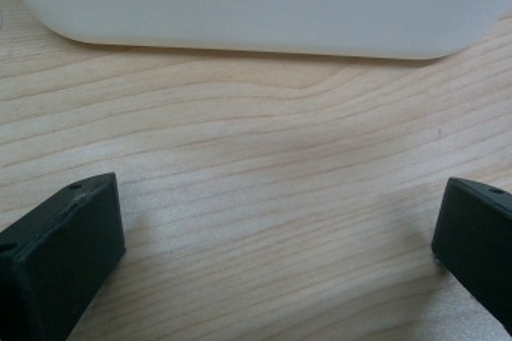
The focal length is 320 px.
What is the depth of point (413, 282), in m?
0.093
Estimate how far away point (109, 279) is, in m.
0.092
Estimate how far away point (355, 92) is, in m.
0.120
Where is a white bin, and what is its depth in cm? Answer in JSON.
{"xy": [267, 25], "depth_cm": 10.9}
